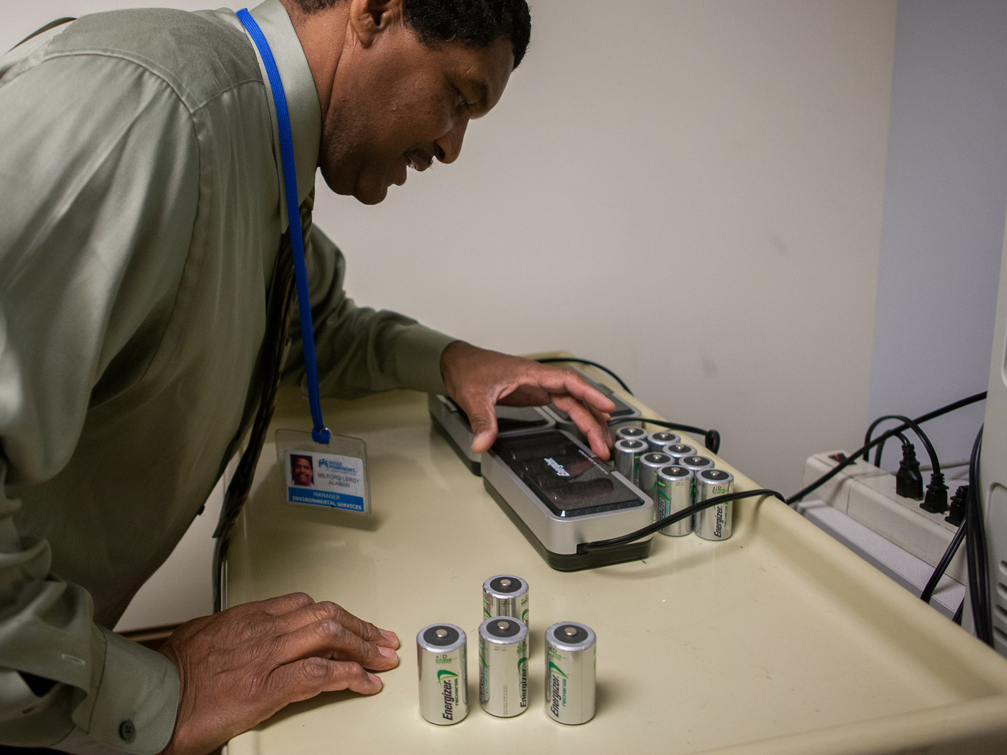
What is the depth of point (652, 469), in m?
0.87
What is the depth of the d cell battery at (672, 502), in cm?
82.9
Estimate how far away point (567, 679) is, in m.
0.58
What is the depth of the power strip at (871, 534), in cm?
97.0
